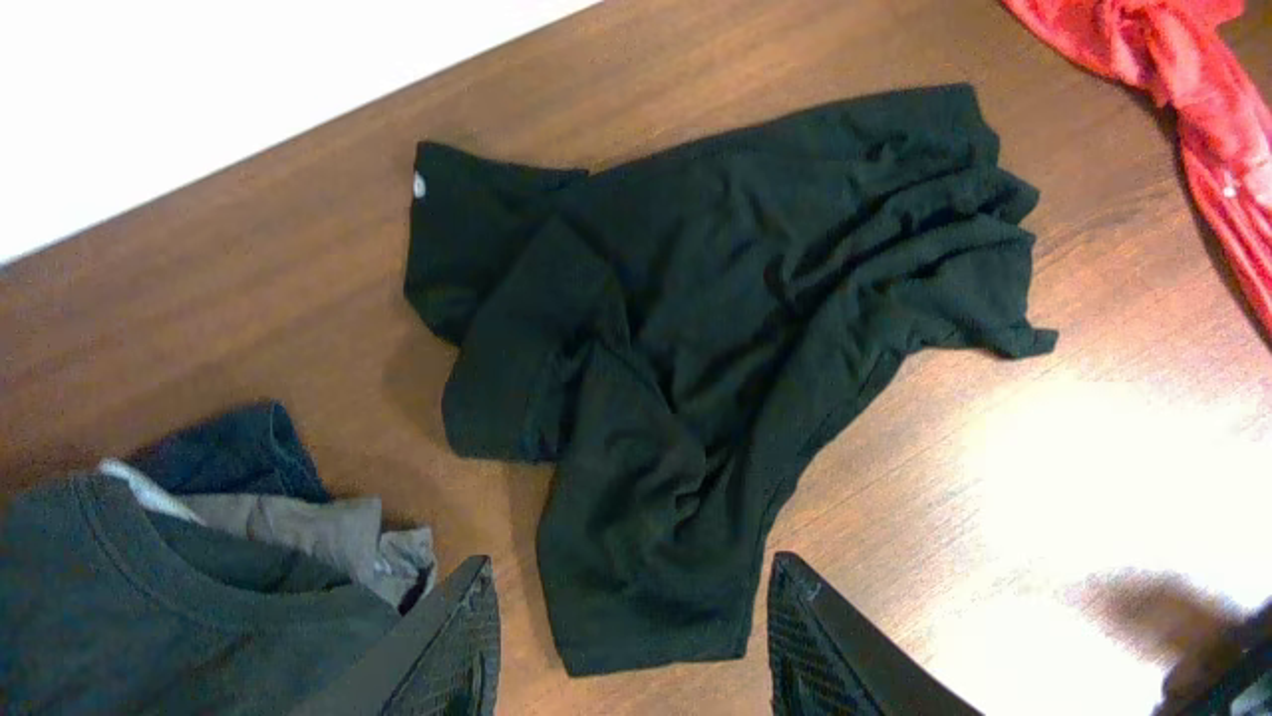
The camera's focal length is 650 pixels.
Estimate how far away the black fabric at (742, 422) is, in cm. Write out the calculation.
Actual span ≈ 36.2 cm
Edges: (711, 138), (759, 577)
Apparent span = sqrt((759 - 711)^2 + (577 - 138)^2) = 442 px
Distance = focal length * actual span / apparent span = 650 * 36.2 / 442 = 53.2 cm
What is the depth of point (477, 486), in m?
0.476
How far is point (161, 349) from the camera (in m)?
0.484
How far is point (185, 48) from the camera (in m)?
0.427
